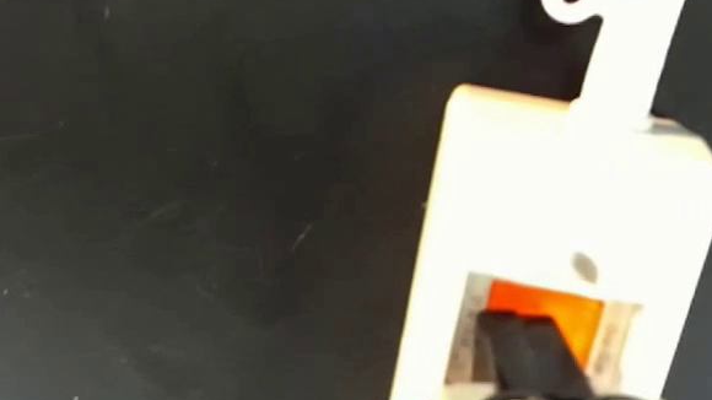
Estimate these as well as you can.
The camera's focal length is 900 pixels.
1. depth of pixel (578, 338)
17.5 cm
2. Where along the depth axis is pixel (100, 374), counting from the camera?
22.5 cm
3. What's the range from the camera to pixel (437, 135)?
19.8 cm
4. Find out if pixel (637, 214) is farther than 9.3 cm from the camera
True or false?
true
